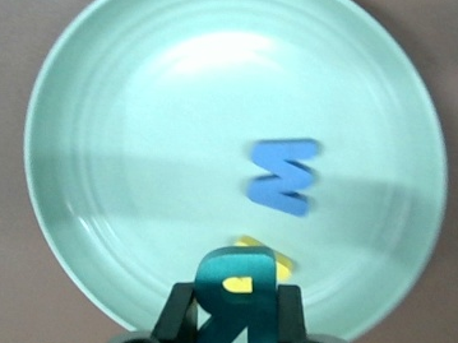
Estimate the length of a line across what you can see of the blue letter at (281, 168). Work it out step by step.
Real size ≈ 3.6 cm
Opposite edges: (275, 208), (287, 139)
Size in pixels = √((287 - 275)² + (208 - 139)²) = 70 px
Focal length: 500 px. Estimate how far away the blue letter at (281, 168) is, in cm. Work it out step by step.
Distance from the camera = focal length · real size / size in pixels = 500 · 3.6 / 70 = 25.7 cm
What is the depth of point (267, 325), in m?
0.150
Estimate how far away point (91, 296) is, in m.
0.257
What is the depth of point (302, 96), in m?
0.236
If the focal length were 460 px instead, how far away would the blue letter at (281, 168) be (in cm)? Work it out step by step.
Distance from the camera = focal length · real size / size in pixels = 460 · 3.6 / 70 = 23.7 cm
